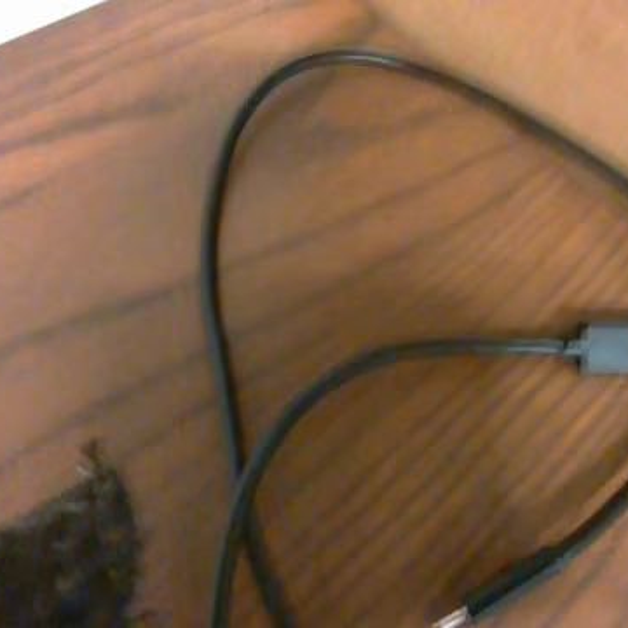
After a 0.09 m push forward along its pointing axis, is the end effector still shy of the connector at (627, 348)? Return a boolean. False
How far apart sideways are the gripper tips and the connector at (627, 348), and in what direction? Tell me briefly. Roughly 0.066 m right.
